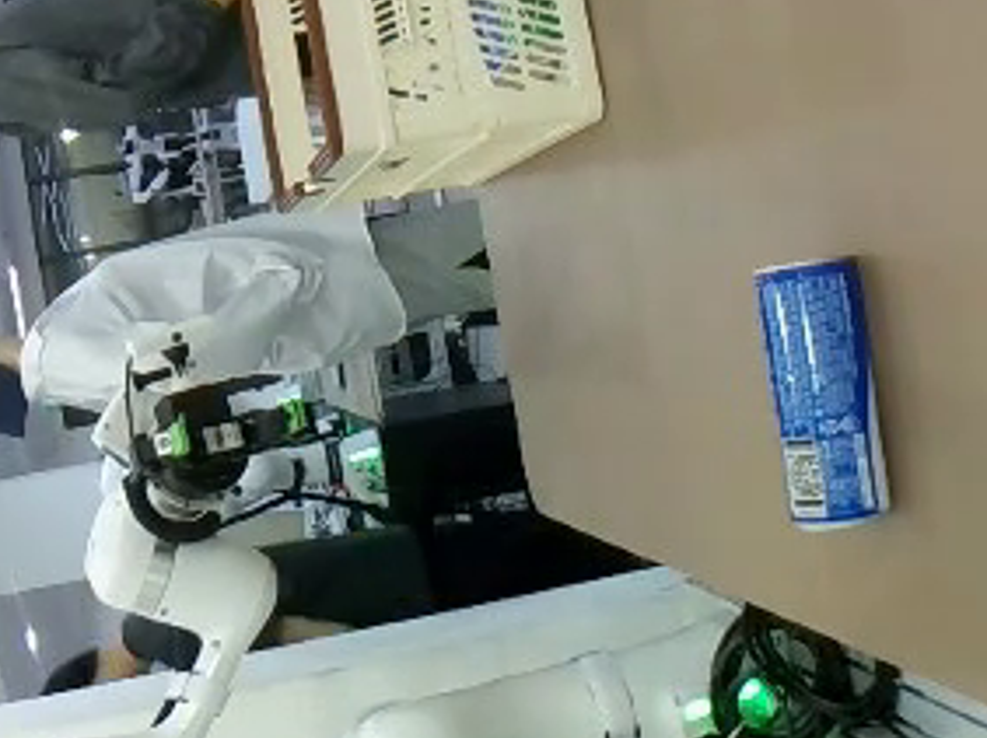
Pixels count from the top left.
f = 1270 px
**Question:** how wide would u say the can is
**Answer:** 0.052 metres.

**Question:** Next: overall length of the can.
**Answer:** 0.133 metres.

